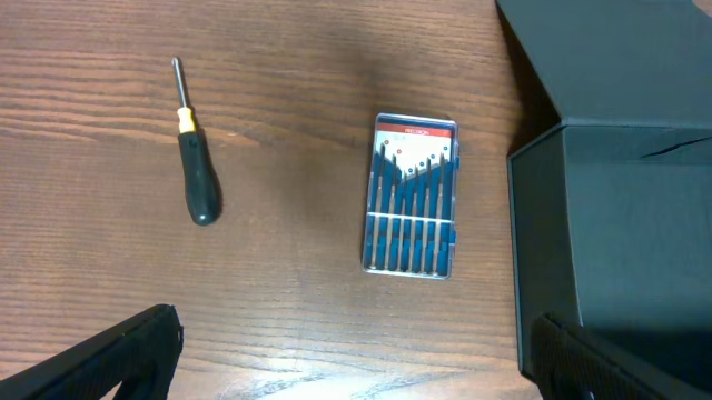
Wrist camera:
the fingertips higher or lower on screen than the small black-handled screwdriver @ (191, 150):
lower
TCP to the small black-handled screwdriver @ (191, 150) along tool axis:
0.20 m
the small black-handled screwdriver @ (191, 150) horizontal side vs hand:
left
